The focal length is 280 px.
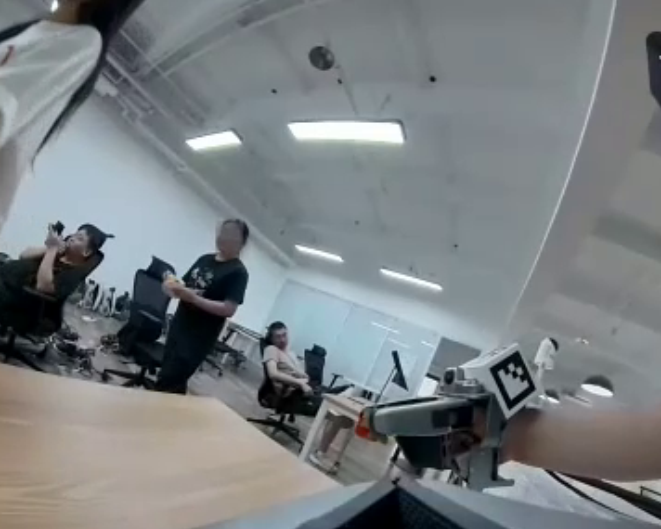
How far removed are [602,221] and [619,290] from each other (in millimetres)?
1531

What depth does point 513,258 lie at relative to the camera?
416.5 centimetres

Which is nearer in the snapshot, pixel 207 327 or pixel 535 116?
pixel 207 327

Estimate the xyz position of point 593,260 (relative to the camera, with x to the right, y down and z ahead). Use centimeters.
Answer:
(357.4, -26.8, 289.9)

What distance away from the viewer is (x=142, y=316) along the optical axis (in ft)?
6.929

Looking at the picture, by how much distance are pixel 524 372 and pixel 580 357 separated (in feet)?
23.566

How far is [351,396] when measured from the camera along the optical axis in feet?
8.234

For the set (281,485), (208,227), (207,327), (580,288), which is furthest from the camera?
(208,227)

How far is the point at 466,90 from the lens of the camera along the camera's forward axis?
7.755ft

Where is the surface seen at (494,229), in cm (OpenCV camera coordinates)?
(242.4, -63.4, 382.4)

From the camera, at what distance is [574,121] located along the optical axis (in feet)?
6.229

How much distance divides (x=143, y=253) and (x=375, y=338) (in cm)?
469.5

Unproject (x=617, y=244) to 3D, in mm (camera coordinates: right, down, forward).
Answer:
(3444, -489, 2418)

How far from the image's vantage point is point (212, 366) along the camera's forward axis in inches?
166.97

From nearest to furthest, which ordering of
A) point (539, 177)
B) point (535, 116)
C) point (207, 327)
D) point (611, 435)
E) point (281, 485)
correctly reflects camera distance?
1. point (611, 435)
2. point (281, 485)
3. point (207, 327)
4. point (535, 116)
5. point (539, 177)

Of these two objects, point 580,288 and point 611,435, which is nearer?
point 611,435

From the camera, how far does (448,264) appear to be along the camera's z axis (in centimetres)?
554.7

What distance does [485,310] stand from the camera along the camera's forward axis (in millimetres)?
5138

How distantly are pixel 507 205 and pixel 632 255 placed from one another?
70.42 inches

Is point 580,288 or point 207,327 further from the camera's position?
point 580,288

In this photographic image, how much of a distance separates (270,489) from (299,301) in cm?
616.4

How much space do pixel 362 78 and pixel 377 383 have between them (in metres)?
4.979

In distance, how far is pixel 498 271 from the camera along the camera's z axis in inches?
186.32
